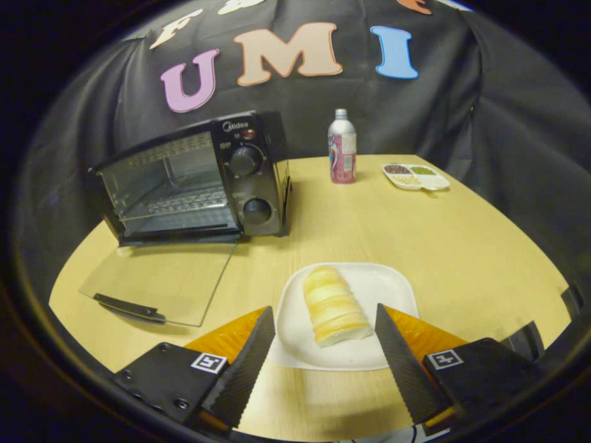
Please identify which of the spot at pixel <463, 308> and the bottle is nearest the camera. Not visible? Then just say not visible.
The spot at pixel <463, 308>, by the look of it.

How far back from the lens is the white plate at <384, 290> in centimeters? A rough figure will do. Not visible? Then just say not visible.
Depth: 20 cm.

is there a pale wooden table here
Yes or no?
yes

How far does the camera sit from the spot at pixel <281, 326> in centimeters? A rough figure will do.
I'd say 18 cm.

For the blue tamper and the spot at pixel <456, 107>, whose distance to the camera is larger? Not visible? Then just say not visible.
not visible

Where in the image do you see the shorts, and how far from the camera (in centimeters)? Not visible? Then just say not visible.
not visible

